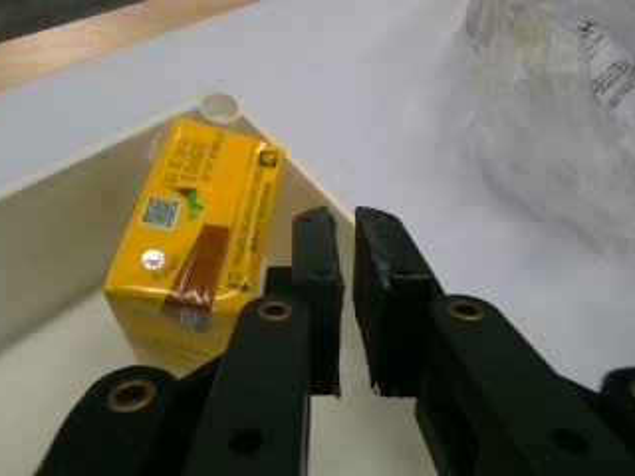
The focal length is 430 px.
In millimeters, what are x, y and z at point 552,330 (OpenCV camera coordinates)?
(144, 56, 268)

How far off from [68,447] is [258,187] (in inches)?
3.65

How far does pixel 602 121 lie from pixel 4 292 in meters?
0.297

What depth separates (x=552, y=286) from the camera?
0.928 ft

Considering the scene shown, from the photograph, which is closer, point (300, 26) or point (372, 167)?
point (372, 167)

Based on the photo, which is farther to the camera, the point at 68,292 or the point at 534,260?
the point at 534,260

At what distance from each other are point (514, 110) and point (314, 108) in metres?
0.130

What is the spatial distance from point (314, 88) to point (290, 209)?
0.158 metres

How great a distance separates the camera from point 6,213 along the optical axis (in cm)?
14.5

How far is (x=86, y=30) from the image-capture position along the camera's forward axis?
0.318 m

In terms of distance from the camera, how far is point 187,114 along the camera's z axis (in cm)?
17.9

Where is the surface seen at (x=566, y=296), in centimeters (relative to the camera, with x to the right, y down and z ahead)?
(16.0, 3.8, 28.2)

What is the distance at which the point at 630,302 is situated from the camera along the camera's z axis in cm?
29.2

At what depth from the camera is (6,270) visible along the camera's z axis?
0.536 ft

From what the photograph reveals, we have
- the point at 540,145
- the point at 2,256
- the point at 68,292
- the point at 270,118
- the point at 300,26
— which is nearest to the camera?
the point at 2,256

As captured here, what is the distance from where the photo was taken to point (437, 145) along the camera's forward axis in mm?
318

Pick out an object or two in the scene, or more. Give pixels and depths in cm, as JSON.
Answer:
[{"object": "yellow drink carton", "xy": [199, 233], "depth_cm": 12.0}]

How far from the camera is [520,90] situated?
0.818 feet
